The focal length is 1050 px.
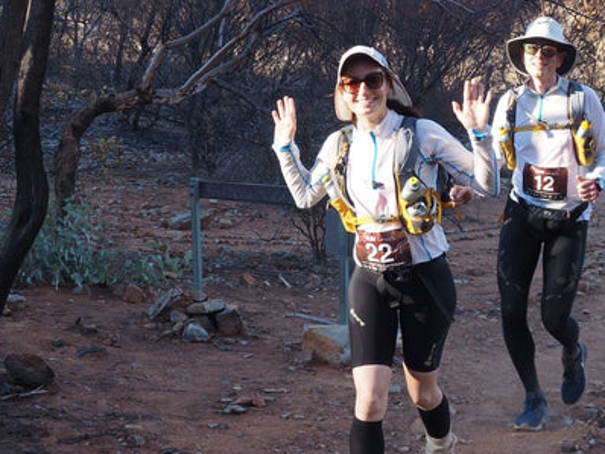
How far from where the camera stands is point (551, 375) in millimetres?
6864

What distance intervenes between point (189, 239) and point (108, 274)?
10.1ft

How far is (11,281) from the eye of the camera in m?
5.57

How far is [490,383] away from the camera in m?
6.79

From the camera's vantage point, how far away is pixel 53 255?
8279mm

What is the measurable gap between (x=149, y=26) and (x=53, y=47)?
1.37 m

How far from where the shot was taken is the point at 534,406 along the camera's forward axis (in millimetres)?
5548

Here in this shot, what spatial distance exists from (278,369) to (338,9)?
719cm

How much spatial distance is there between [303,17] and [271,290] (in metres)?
2.88

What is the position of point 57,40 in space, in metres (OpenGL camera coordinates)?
(-3.30, 2.52, -14.26)

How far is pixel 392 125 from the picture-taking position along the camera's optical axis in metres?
4.05

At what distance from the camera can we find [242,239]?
11.6 meters

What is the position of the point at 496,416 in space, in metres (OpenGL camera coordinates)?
(1.11, -1.09, -5.97)

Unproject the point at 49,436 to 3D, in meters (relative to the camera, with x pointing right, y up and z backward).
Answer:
(-1.21, -1.01, -5.10)

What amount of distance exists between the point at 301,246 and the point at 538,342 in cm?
385

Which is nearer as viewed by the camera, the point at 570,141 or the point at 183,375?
the point at 570,141

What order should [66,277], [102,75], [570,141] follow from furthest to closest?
[102,75]
[66,277]
[570,141]

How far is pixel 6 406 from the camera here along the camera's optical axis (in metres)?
5.41

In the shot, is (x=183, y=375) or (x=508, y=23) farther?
(x=508, y=23)

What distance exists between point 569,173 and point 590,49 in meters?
12.6

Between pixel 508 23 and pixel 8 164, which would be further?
pixel 508 23

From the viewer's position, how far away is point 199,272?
8.16 metres

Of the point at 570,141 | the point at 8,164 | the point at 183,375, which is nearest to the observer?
the point at 570,141
